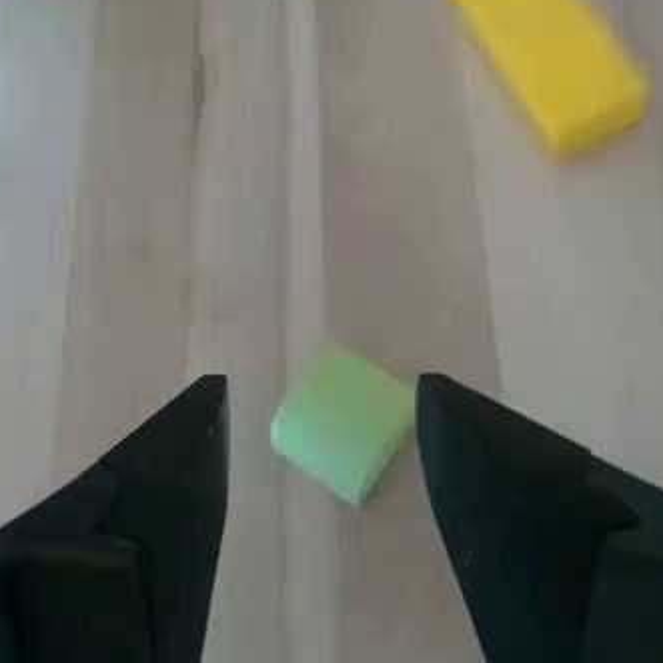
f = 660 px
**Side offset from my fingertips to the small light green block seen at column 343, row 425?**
Right: 11mm.

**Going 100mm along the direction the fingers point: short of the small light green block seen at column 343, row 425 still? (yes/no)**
No.

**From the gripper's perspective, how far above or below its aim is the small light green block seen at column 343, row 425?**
Down: 40mm.

